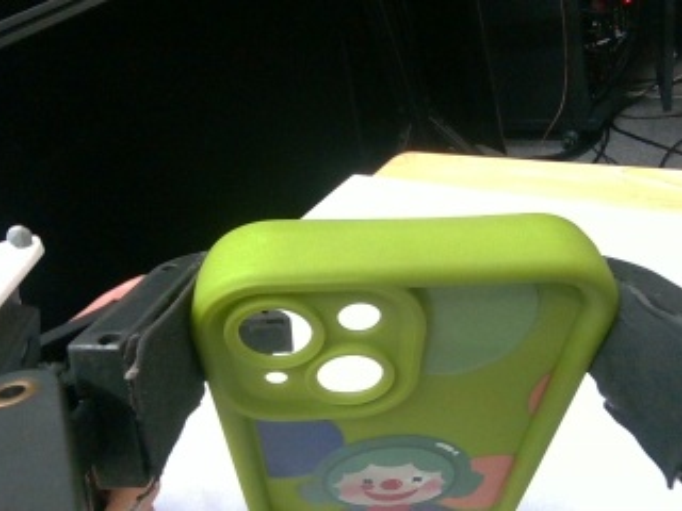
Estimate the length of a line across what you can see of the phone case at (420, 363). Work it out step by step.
Real size ≈ 7.2 cm
Edges: (206, 368), (589, 360)
Size in pixels = √((589 − 206)² + (368 − 360)²) = 383 px
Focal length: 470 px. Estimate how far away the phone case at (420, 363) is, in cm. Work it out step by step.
Distance = focal length × real size / size in pixels = 470 × 7.2 / 383 = 8.8 cm
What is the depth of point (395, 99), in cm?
155.7
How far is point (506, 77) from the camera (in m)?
1.539
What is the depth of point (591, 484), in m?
0.247
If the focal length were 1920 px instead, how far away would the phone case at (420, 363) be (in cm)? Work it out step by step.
Distance = focal length × real size / size in pixels = 1920 × 7.2 / 383 = 36.1 cm
